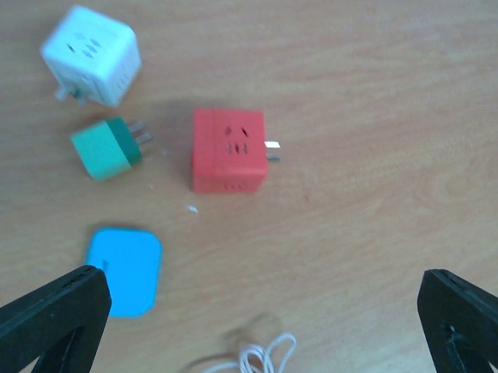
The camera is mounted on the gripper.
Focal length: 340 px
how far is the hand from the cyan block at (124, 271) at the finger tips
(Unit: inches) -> 8.1 inches
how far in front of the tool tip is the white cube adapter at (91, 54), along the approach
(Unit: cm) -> 21.5 centimetres
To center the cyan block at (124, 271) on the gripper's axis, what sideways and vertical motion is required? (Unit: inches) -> 4.4 inches left; 4.6 inches down
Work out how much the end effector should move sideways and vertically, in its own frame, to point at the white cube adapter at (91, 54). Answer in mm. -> 144 millimetres left; 36 millimetres up
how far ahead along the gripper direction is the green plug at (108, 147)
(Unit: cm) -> 18.8 centimetres
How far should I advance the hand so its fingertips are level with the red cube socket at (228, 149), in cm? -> 17.9 centimetres
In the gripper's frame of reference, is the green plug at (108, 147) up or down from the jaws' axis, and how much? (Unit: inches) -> 1.4 inches down
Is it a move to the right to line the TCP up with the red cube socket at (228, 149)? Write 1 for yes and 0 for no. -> 0
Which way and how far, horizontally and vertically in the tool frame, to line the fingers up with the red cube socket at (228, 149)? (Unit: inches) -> 1.2 inches left; 1.3 inches down
